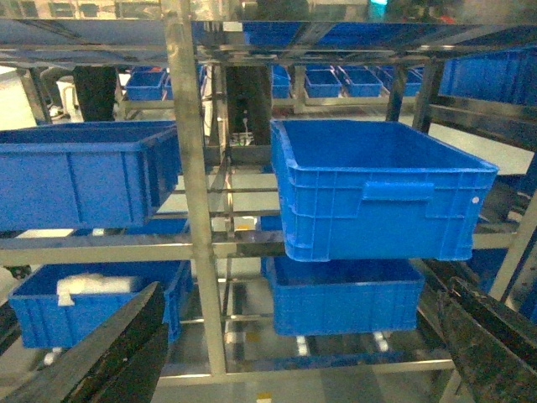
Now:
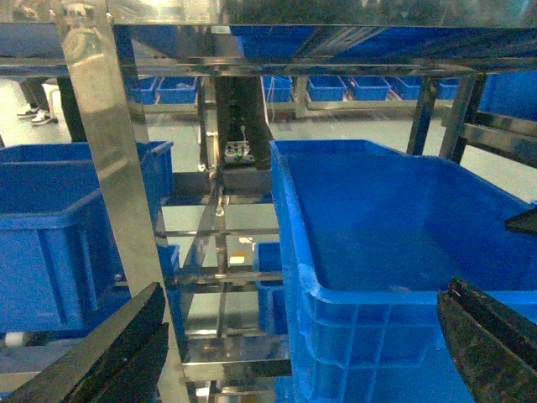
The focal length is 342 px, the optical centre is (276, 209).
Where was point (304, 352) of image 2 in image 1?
[290, 219]
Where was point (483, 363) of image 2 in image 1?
on the gripper
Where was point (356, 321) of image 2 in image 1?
[317, 183]
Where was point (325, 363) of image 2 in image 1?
[302, 216]
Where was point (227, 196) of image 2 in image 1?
[234, 168]
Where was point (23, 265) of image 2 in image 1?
[109, 178]
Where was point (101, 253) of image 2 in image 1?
[153, 179]
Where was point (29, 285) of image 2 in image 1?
[111, 192]
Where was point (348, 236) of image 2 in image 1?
hidden
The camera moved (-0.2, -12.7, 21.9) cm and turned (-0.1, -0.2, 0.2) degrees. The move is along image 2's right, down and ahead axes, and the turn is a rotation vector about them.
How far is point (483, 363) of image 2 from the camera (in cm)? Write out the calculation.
Match in image 1: it moves with the camera, so can't triangulate
Depth by eye ~ 8.1 cm
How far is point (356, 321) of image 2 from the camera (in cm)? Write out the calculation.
Match in image 1: (317, 183)
Lens distortion: small
Without the rotation = (317, 183) rotated by (0.1, 0.2, -0.2) degrees = (318, 182)
Disparity in y = 182 - 321 = -139 px
Pixels from centre = 182 - 209 = -27 px
Depth = (focal length * move down - pixels from centre * move ahead) / disparity = (342 * (-12.7) - (-27) * 21.9) / (-139) = (-4343.4 - (-591.3)) / (-139) = -3752.1 / (-139) = 27.0 cm
